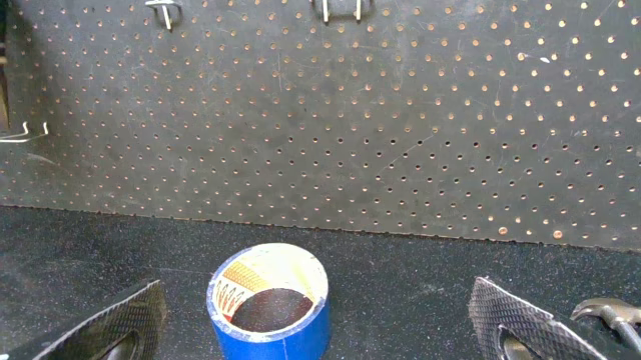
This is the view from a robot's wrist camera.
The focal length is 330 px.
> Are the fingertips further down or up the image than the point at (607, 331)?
up
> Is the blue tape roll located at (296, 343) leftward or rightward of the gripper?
left
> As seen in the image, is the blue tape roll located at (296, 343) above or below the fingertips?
below
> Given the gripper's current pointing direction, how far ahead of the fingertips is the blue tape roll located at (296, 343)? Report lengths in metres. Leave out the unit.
0.061
